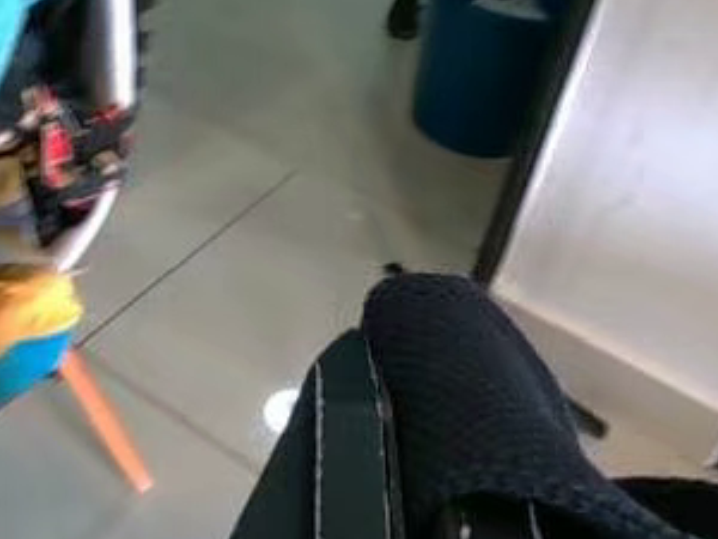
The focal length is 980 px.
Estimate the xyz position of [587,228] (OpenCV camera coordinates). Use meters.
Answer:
(0.254, -0.046, 1.093)

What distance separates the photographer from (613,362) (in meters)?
1.152

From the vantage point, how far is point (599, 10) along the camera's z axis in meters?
0.967

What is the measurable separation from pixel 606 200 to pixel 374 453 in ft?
3.353

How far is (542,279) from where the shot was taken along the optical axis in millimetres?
1153

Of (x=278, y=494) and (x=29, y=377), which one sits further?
(x=29, y=377)

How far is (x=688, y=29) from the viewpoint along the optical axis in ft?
3.087

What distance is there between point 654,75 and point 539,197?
193mm

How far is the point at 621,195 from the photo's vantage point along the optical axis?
1055 millimetres

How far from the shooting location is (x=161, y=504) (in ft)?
3.294

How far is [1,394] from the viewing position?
2.323 ft

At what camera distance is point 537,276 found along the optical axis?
115.3 centimetres

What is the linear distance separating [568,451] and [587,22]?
952 millimetres

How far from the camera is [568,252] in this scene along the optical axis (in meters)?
1.118

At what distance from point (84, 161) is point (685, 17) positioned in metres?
0.595

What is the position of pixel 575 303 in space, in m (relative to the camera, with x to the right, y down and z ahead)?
(0.252, 0.038, 1.147)

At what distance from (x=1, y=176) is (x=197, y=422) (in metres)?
0.501

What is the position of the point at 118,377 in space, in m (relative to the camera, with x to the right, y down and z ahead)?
(-0.276, 0.122, 1.108)

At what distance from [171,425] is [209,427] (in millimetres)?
42
